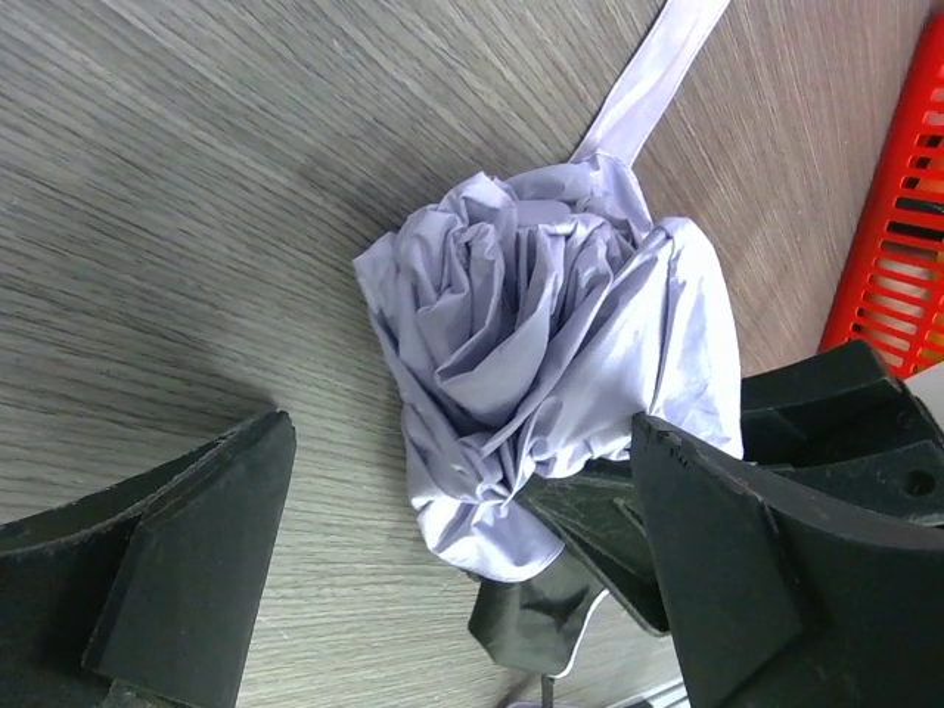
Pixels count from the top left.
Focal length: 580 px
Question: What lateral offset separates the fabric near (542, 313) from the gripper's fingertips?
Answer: Right 1.8 cm

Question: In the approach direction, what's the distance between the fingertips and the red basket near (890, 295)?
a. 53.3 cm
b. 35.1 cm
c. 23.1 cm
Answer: c. 23.1 cm

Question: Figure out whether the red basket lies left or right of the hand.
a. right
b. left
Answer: a. right

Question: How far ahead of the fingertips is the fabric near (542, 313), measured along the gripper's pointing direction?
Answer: 0.7 cm

